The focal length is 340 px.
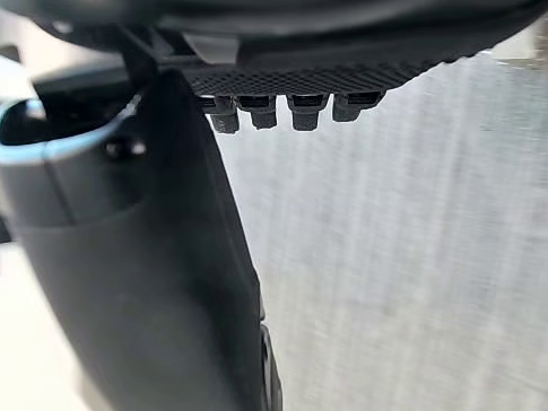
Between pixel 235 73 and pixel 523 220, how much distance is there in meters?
0.638

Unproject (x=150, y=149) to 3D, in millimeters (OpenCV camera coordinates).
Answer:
(-17, -8, 48)

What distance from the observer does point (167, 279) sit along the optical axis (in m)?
0.052

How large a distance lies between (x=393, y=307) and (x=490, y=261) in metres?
0.210

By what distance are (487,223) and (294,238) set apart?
42.1cm

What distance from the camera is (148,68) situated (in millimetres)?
55

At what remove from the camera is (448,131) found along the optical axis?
0.606 m

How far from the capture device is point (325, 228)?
0.789 m

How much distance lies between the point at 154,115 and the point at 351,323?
79.3 cm

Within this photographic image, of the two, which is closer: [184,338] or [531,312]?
[184,338]

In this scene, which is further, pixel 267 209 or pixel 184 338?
pixel 267 209

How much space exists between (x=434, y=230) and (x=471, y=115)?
0.218m

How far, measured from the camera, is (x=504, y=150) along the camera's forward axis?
0.554 m

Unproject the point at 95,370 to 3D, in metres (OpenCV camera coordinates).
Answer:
(-0.029, 0.027, 0.058)

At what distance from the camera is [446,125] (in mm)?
605

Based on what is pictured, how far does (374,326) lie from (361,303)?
0.054m

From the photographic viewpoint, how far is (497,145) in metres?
0.559

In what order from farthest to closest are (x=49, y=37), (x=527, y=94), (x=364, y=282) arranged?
1. (x=364, y=282)
2. (x=527, y=94)
3. (x=49, y=37)

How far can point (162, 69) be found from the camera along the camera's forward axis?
57 mm

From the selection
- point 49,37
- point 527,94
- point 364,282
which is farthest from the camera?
point 364,282

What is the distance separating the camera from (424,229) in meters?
0.650

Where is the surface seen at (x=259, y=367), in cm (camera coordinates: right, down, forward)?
(-0.3, 3.0, 6.5)

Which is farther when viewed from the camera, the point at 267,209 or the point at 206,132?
the point at 267,209
